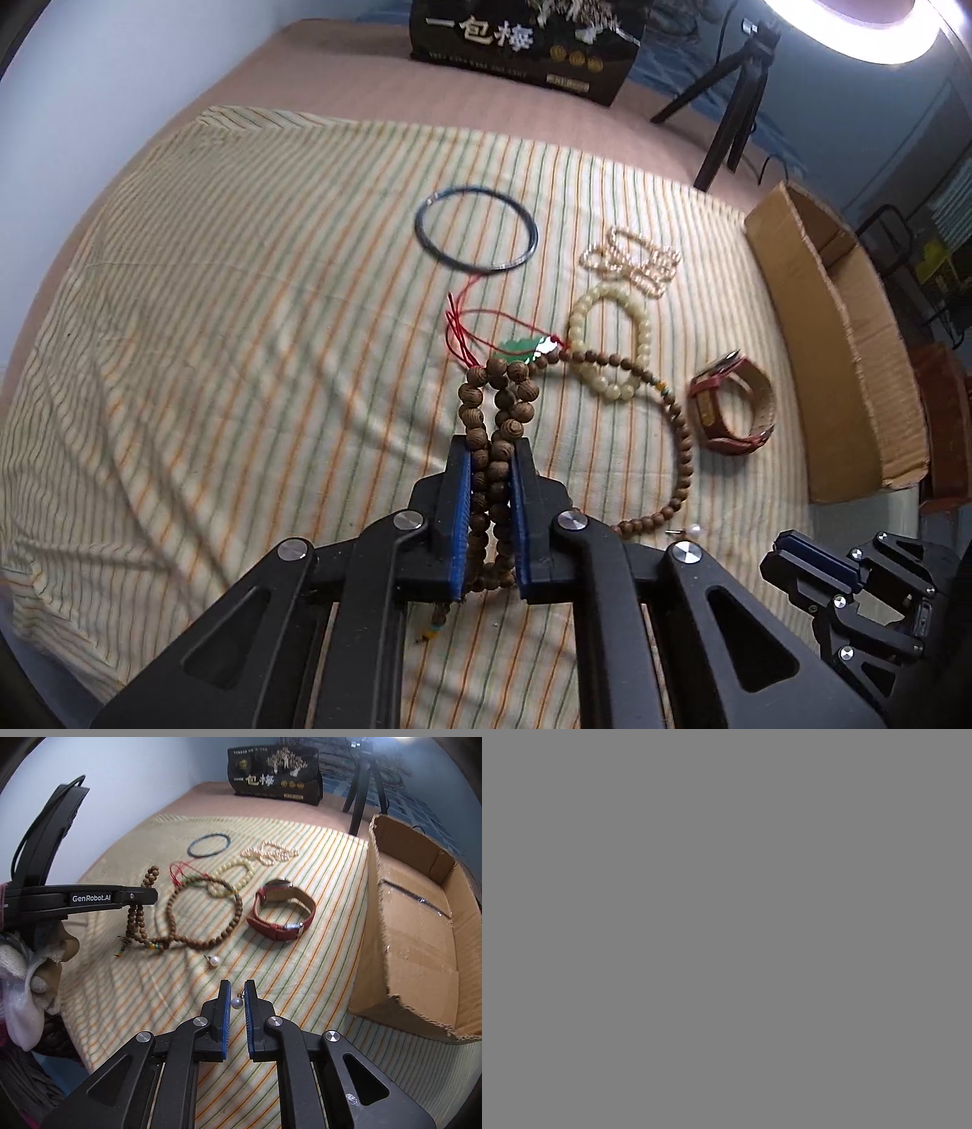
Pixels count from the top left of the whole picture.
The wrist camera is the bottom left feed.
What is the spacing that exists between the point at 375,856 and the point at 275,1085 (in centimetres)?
20.2

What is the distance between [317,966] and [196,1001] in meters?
0.11

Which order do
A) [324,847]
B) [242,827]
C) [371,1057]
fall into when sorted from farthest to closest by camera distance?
[242,827], [324,847], [371,1057]

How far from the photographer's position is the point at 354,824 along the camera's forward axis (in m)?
0.23

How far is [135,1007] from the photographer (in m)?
0.15

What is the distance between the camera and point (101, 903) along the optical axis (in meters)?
0.10

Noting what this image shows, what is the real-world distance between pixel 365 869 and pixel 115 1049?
14.27 inches

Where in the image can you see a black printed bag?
(273, 775)

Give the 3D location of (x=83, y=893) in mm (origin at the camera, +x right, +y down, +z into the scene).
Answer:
(-91, -26, 79)

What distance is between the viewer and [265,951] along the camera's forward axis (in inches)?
6.32

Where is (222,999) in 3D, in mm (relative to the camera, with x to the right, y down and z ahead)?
(-8, 33, 96)

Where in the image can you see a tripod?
[361,781]

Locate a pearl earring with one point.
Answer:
(236, 1002)

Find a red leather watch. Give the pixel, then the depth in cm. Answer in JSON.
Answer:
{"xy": [283, 911], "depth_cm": 17.9}

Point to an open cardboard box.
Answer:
(418, 929)

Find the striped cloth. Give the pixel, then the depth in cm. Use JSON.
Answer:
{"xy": [208, 915], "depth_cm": 19.2}

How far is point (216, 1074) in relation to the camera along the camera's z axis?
11.6 cm

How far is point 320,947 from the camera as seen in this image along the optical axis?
152 millimetres

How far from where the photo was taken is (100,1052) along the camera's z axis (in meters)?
0.13

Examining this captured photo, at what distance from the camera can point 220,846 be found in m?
0.26

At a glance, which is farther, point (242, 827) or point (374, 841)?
point (242, 827)

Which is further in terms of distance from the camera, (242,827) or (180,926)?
(242,827)

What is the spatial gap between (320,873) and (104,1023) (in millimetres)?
303
